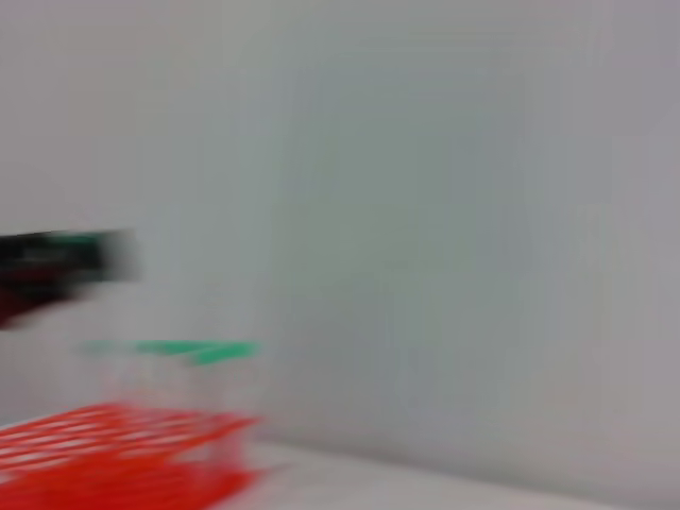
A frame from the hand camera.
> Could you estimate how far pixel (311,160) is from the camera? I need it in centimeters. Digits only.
64.3
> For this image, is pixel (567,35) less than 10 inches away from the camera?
no
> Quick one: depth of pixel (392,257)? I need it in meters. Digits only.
0.591
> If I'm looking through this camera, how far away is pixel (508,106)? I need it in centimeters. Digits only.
52.4
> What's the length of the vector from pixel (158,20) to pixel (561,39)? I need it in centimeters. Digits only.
48.2
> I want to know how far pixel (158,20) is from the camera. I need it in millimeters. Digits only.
764
